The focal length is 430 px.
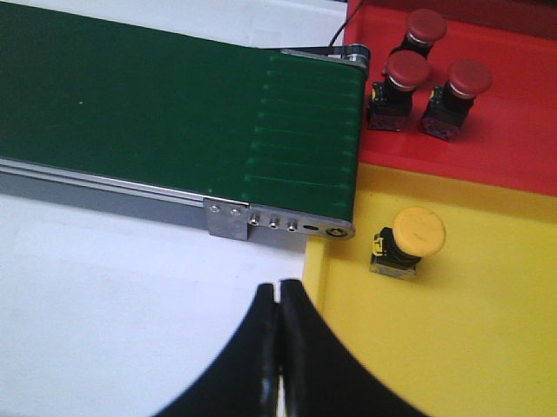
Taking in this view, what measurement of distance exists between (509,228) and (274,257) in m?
0.216

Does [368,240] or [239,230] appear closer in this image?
[239,230]

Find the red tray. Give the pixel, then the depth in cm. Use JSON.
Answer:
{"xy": [506, 148], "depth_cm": 43.3}

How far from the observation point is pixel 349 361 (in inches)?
2.98

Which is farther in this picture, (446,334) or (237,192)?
(446,334)

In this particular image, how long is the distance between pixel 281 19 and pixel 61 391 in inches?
16.62

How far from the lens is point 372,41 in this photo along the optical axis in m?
0.487

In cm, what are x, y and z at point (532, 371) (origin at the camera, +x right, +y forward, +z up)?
(20.1, 33.8, -13.6)

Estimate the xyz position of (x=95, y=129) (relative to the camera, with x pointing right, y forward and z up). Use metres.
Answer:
(-0.137, 0.327, 0.053)

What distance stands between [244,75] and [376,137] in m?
0.149

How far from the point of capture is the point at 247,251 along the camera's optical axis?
369 millimetres

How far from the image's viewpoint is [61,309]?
1.104ft

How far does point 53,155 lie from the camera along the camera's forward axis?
1.030 feet

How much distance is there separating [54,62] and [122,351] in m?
0.236

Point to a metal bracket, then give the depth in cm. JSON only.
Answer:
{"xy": [228, 218], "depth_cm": 33.3}

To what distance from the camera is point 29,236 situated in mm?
359

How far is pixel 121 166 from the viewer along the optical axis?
315mm

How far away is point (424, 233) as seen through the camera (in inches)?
11.88

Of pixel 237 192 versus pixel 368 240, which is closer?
pixel 237 192

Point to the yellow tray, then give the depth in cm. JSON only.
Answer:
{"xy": [487, 331], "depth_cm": 34.9}
